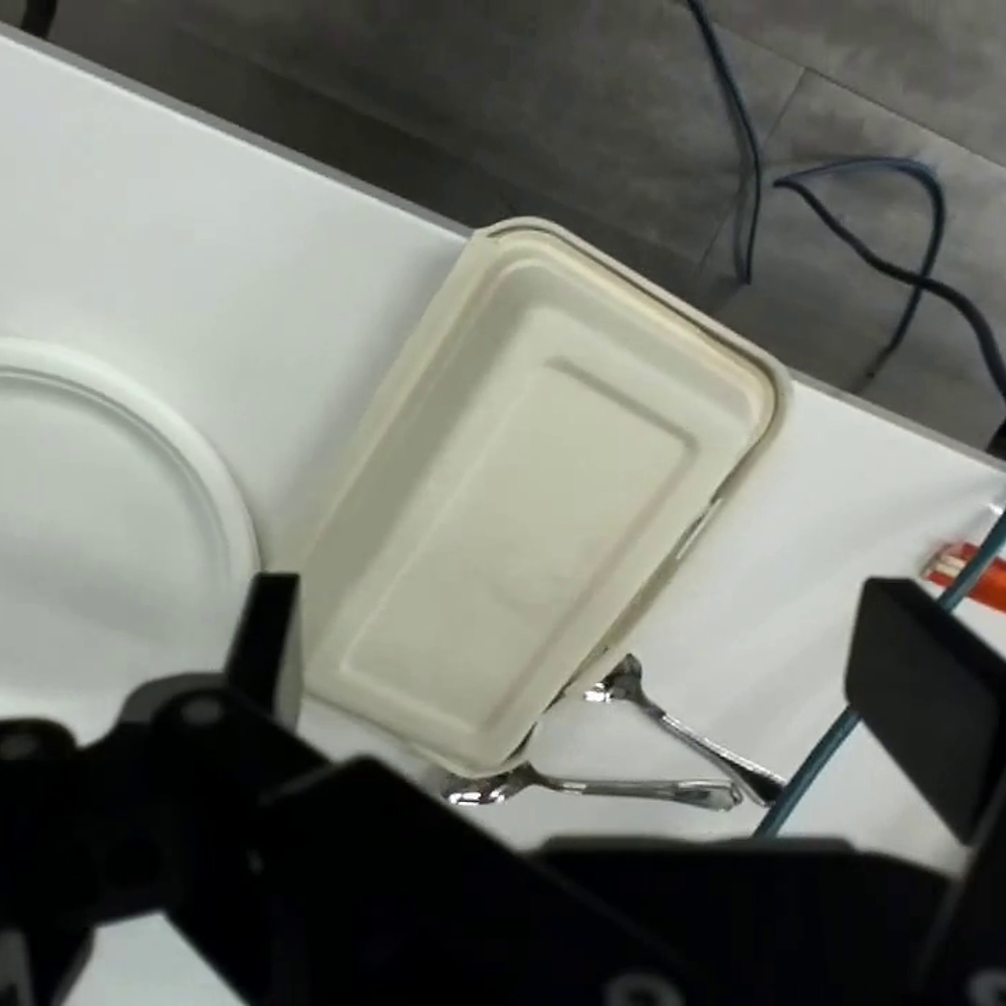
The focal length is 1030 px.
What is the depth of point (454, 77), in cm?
123.4
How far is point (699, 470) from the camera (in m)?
0.406
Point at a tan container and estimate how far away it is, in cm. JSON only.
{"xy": [506, 516], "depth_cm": 41.4}
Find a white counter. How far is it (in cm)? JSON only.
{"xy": [64, 210], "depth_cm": 43.4}
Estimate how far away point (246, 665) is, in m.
0.129
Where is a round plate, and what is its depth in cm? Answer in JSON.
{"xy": [11, 531], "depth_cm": 49.4}
